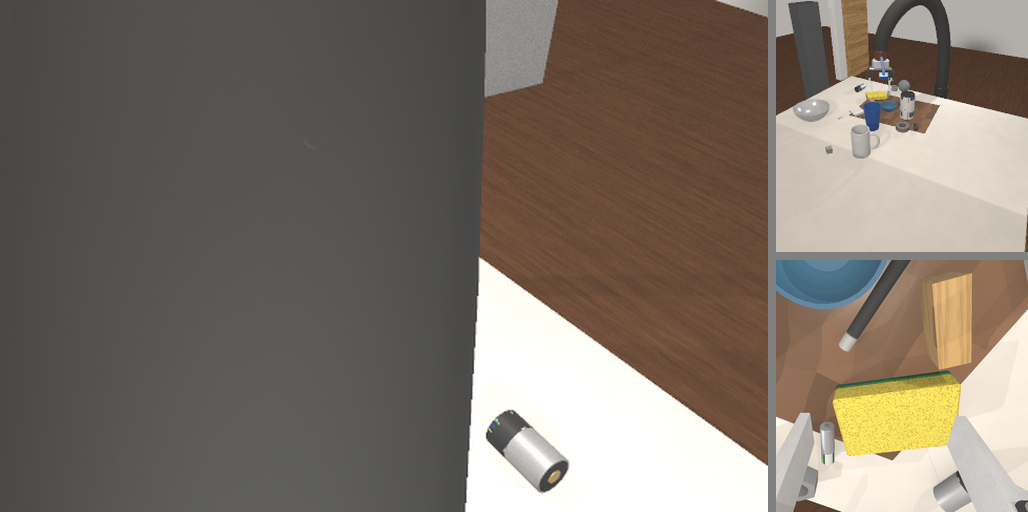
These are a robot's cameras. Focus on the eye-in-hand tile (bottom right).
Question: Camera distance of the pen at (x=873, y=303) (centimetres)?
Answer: Its depth is about 13.9 centimetres.

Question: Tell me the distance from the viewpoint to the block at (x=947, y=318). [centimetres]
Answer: Its depth is about 13.1 centimetres.

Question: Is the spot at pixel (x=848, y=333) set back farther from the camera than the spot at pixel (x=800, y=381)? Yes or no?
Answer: no

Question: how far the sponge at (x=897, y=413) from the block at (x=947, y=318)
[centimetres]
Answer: Just about 8.2 centimetres.

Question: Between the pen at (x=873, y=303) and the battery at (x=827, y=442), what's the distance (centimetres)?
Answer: About 13.7 centimetres, straight-line.

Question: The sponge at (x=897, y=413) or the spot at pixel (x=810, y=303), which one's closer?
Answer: That's the spot at pixel (x=810, y=303).

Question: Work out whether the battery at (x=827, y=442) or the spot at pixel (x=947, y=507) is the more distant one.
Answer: That's the spot at pixel (x=947, y=507).

